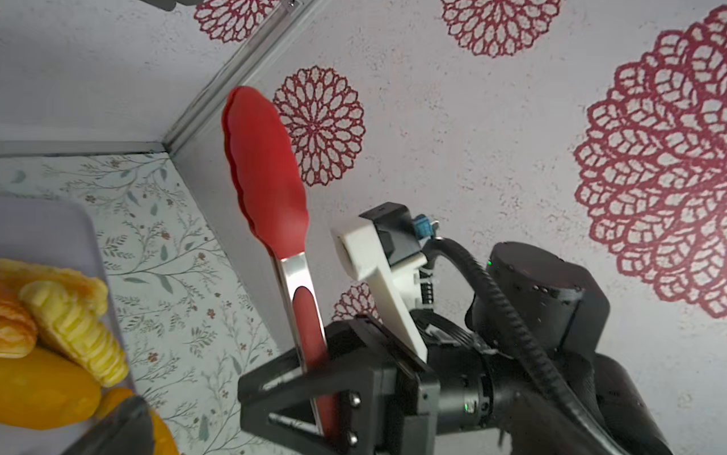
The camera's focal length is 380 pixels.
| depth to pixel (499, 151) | 60.6 cm |
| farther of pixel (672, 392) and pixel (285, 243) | pixel (672, 392) |
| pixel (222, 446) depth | 55.4 cm |
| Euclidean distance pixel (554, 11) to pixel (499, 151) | 19.8 cm |
